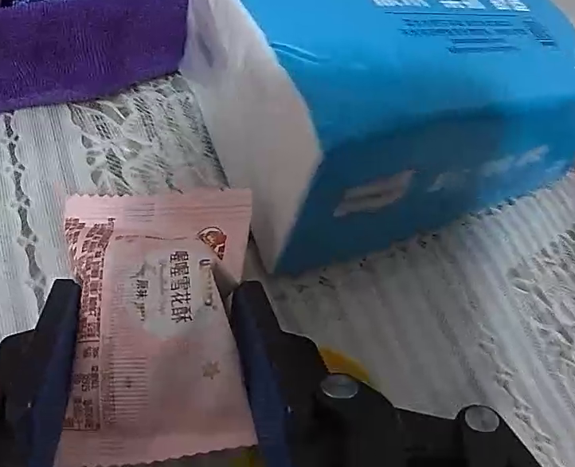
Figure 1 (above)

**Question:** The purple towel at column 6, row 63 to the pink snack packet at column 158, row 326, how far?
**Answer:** about 10.3 centimetres

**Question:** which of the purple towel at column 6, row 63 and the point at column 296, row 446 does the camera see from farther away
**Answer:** the purple towel at column 6, row 63

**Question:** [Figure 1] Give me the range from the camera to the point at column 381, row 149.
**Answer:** about 10.9 centimetres

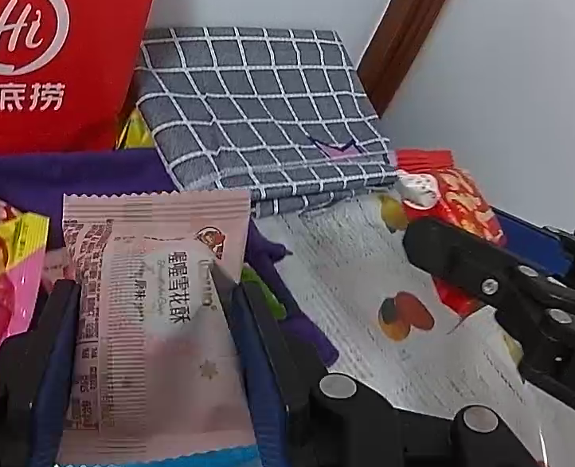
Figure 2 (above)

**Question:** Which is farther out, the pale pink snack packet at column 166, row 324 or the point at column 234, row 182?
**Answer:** the point at column 234, row 182

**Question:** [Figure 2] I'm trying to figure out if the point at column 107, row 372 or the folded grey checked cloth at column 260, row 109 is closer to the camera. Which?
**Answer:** the point at column 107, row 372

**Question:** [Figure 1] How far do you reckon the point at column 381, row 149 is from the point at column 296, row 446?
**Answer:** about 6.6 centimetres

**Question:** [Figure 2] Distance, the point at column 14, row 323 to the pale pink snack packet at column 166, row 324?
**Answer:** about 20.3 centimetres

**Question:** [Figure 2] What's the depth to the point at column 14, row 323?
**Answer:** about 25.9 centimetres

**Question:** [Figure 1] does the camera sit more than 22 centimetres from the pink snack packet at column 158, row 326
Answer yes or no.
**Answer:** no

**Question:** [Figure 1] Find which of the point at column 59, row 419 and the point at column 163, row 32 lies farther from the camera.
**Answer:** the point at column 163, row 32

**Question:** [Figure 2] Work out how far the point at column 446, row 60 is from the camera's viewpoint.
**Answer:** about 69.7 centimetres

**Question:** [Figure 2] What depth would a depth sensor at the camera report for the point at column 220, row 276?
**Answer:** about 12.0 centimetres

